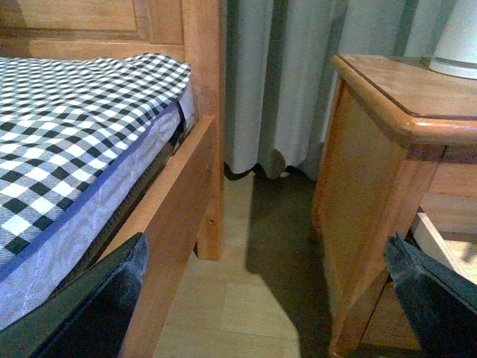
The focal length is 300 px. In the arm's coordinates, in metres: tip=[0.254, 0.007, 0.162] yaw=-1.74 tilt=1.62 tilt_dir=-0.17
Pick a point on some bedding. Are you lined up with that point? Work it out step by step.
Bedding: at (68, 112)
Spot straight below the gripper: below the picture
Offset right in the picture ≈ -0.172 m
Offset up in the picture ≈ 0.207 m
Picture right, in the arm's axes = (cos(yaw), sin(yaw)) = (cos(-1.74), sin(-1.74)) = (-0.168, -0.986)
Picture up, in the arm's axes = (-sin(yaw), cos(yaw)) = (0.986, -0.168)
Move = offset right · picture right + offset up · picture up = -0.172 · (-0.168, -0.986) + 0.207 · (0.986, -0.168) = (0.233, 0.135) m
New position = tip + move = (0.254, 0.007) + (0.233, 0.135) = (0.487, 0.142) m
Length of the move = √(0.233² + 0.135²) = 0.269 m
Lined up (within 0.02 m)? 0.269 ≥ 0.02, so no
